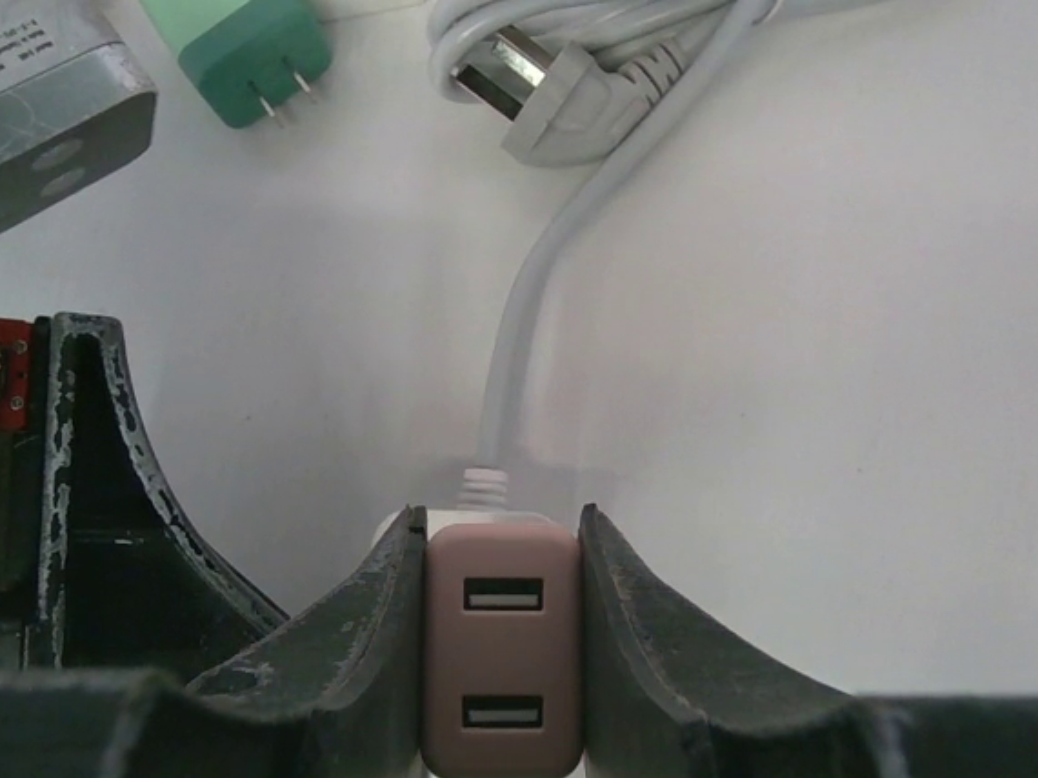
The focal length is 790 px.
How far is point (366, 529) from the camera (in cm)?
22.4
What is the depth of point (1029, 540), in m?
0.202
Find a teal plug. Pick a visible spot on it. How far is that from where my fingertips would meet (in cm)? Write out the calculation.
Where the fingertips would meet: at (507, 526), depth ≈ 14.9 cm
Teal plug: at (249, 46), depth ≈ 23.2 cm
Forward = object depth - fingertip depth = 23.2 - 14.9 = 8.3 cm
Right of the fingertips ≈ -7.8 cm
Down from the fingertips ≈ -13.3 cm
Distance = sqrt(forward^2 + right^2 + down^2) = sqrt(8.3^2 + (-7.8)^2 + (-13.3)^2) = 17.5 cm
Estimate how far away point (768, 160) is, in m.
0.230
